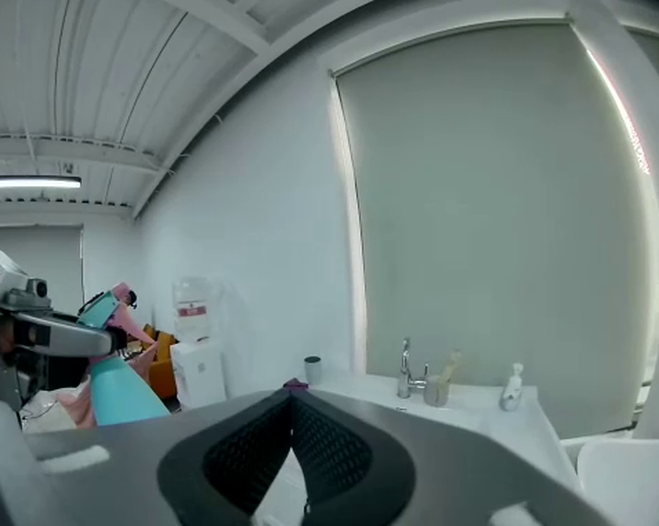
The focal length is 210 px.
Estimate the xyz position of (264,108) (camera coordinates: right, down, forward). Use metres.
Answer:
(-0.394, -1.056, 1.211)

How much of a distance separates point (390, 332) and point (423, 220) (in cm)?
52.0

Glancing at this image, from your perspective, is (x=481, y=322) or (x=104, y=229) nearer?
(x=481, y=322)

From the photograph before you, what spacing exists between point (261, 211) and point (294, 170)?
0.313 metres

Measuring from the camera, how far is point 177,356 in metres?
1.061

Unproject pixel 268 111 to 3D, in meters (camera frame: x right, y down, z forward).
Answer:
(-0.358, -1.007, 1.189)

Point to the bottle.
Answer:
(514, 390)

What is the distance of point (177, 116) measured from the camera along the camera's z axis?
1.454m

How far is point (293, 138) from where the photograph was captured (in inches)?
42.63

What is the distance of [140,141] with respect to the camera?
61.17 inches

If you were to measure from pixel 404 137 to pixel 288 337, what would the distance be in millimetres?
1166

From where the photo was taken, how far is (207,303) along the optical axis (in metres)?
1.271

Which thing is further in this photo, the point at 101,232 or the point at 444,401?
the point at 101,232

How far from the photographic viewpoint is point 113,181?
2.029 metres

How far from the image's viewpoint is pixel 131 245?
2.893m

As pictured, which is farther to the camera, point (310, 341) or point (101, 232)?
point (101, 232)

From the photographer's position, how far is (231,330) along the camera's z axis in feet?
4.345

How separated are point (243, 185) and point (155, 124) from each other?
1.396 meters
